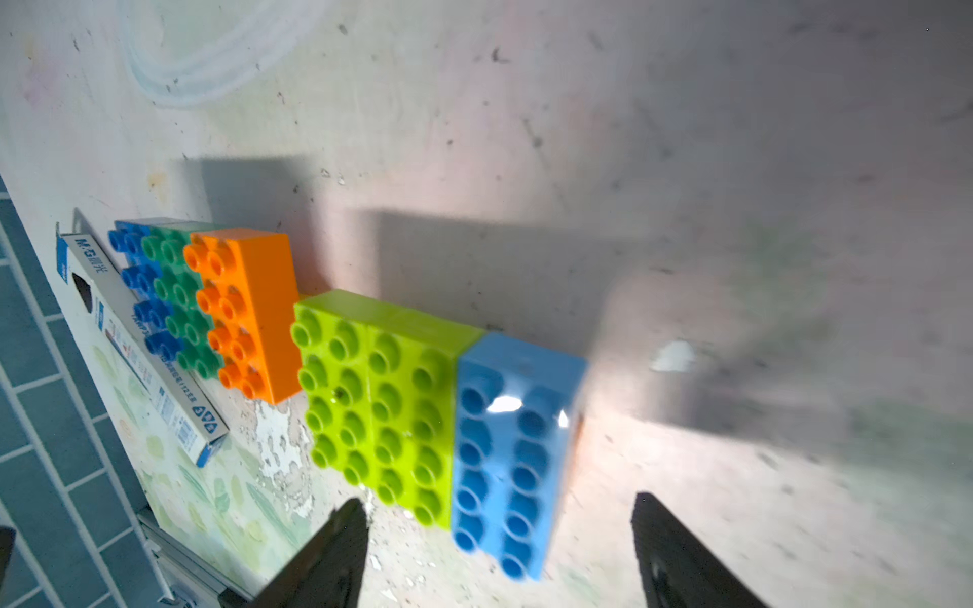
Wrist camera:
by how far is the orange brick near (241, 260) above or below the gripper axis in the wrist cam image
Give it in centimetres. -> Nudge it 5.0cm up.
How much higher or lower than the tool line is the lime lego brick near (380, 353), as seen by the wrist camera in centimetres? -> That's 3.3cm up, gripper frame.
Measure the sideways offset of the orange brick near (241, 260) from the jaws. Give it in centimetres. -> 8.9cm left, roughly.
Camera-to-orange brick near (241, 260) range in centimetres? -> Roughly 12.1cm.
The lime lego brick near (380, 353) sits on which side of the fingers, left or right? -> Hmm, left.
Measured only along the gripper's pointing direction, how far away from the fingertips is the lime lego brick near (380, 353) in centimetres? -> Estimated 2.2cm.
